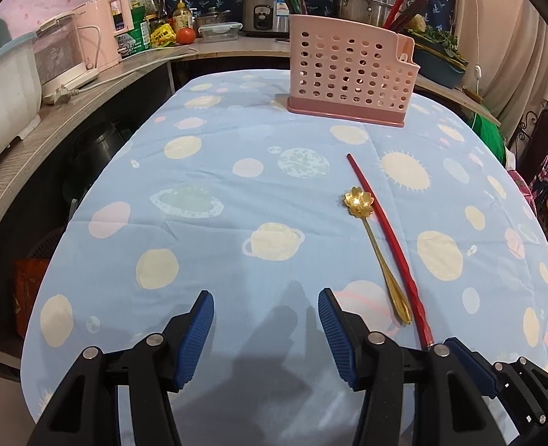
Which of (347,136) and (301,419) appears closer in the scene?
(301,419)

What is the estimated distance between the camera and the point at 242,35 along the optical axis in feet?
2.337

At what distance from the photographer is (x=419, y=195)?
210 mm

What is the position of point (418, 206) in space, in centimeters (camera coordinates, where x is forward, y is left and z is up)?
(19.9, -14.4, 1.8)

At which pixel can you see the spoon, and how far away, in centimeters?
[374,247], 17.0 centimeters

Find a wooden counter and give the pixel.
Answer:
[74,110]

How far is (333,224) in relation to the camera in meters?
0.183

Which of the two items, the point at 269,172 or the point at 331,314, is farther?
the point at 269,172

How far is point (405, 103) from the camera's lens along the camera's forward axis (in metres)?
0.278

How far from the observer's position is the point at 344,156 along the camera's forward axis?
0.241 metres

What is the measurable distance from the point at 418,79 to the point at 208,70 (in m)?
0.628

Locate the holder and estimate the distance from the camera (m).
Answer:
(348, 72), 0.251 m

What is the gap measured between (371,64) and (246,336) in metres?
0.329

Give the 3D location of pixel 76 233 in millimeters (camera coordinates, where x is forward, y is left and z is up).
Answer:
(169, 194, -8)

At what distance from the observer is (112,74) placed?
0.343 metres

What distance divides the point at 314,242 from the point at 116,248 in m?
0.162

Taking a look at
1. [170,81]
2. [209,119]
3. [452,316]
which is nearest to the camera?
[452,316]

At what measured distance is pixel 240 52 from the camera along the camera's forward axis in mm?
489

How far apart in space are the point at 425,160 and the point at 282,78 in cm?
32.5

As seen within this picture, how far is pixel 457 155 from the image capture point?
27.1 cm
